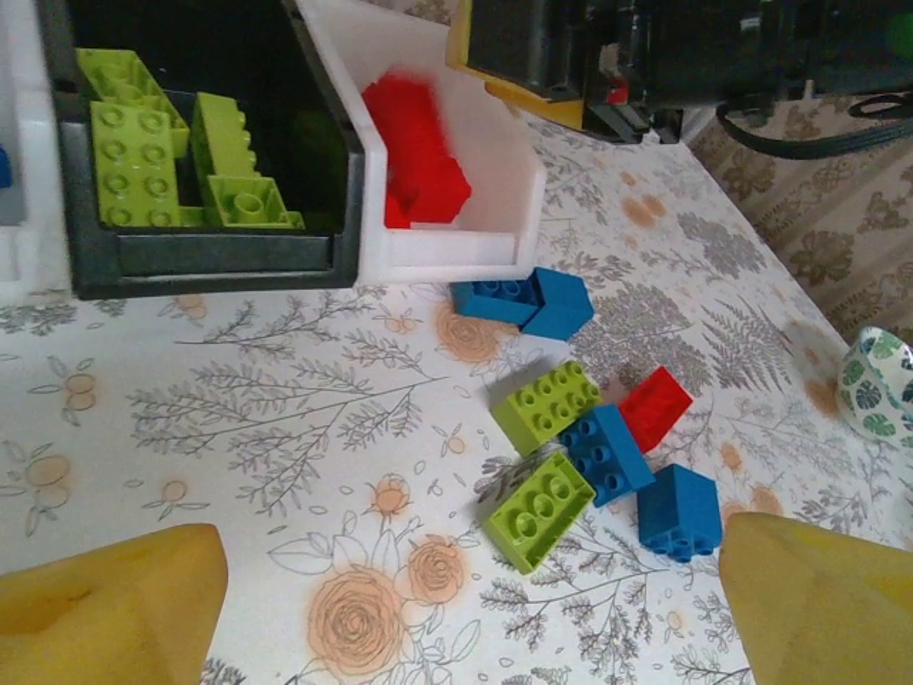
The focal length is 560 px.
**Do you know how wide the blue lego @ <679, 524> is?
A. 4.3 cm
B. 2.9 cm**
A. 4.3 cm

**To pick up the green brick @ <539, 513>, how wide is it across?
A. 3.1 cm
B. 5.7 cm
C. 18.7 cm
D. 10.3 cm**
A. 3.1 cm

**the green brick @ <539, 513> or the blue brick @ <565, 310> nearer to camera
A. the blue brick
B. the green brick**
B. the green brick

